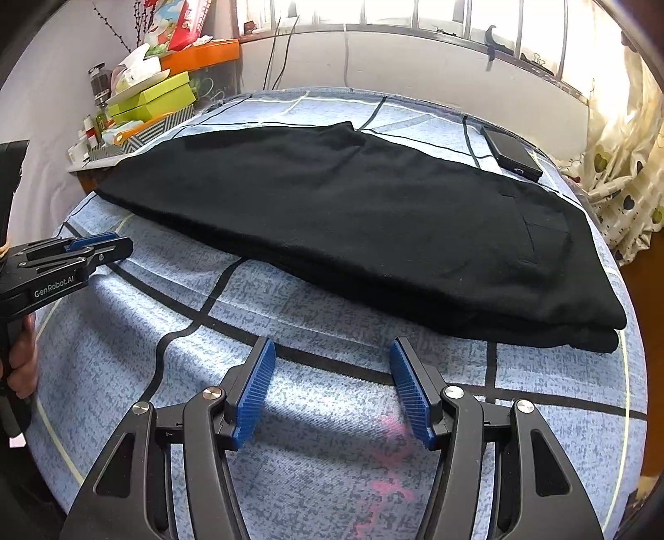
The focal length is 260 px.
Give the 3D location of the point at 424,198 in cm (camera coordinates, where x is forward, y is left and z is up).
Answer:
(18.7, -7.5, 6.4)

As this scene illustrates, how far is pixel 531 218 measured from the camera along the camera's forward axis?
0.165m

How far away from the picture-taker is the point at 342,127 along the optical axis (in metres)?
0.268

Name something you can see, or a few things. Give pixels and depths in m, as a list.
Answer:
- black phone (512, 153): 0.274 m

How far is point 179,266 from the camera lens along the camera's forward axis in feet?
0.521

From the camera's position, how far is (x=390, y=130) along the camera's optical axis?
1.023ft

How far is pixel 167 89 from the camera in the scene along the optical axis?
0.398 meters

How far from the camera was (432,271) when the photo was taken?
0.135m

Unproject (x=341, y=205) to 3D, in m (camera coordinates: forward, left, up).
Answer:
(0.185, -0.008, 0.054)

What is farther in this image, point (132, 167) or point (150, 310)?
point (132, 167)

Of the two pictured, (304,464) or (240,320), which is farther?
(240,320)

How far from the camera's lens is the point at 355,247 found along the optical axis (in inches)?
6.05

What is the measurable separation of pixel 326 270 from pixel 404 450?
0.327 feet

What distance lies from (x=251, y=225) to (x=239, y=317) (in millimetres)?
69

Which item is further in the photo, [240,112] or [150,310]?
[240,112]

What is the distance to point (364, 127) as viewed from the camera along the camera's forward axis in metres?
0.317

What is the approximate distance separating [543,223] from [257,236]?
0.754ft

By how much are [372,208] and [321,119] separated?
0.264 m
